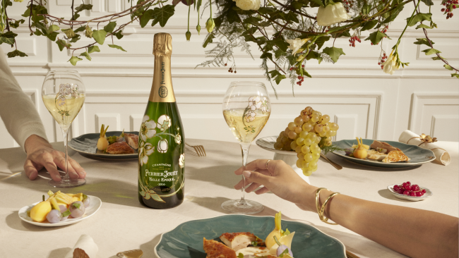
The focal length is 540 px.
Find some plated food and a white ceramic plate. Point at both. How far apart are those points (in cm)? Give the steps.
Plated food: pixel (384, 152), depth: about 133.9 cm
White ceramic plate: pixel (69, 220), depth: about 89.0 cm
Gap in the image plane: about 65.7 cm
Depth gap = 133.9 - 89.0 = 44.9 cm
Total distance = sqrt(gap in the image plane^2 + depth gap^2) = sqrt(65.7^2 + 44.9^2) = 79.6 cm
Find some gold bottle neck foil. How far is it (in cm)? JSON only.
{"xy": [162, 70], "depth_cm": 94.9}
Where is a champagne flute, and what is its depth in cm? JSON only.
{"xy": [246, 128], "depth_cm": 96.9}
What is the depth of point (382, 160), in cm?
127.8
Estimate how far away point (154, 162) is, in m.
0.962
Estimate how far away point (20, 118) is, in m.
1.331
